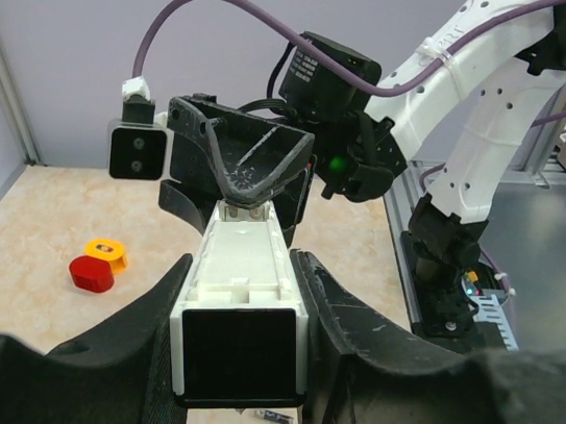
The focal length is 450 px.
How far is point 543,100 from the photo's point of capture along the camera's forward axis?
484 mm

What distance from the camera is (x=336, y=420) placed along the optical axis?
3.40 inches

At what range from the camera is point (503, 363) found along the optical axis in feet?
0.129

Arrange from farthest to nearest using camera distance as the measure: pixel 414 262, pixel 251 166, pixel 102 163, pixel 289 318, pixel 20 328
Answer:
1. pixel 102 163
2. pixel 414 262
3. pixel 20 328
4. pixel 251 166
5. pixel 289 318

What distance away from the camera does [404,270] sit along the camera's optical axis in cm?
70.7

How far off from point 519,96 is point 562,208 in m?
0.454

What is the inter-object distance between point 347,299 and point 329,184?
11.83 inches

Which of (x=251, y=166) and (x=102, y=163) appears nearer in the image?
(x=251, y=166)

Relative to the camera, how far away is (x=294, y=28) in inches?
29.81

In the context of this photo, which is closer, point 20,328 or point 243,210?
point 243,210

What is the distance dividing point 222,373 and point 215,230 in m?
0.075

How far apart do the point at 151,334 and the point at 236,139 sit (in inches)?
8.19

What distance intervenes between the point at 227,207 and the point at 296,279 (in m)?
0.089

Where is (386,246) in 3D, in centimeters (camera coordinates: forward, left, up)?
(74.8, -16.6, -5.6)

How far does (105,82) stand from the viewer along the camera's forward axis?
826 mm

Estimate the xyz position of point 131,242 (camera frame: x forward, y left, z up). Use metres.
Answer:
(0.729, 0.251, -0.050)

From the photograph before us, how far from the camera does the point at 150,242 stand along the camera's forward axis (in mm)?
731

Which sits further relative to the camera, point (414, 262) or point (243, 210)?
point (414, 262)

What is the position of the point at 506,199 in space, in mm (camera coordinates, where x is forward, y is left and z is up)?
(849, -404, 23)

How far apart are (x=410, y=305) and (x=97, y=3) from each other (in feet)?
2.294

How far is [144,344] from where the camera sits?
0.244ft

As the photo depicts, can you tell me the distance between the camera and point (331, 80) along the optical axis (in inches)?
13.24

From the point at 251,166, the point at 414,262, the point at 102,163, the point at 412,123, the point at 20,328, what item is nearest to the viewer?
the point at 251,166
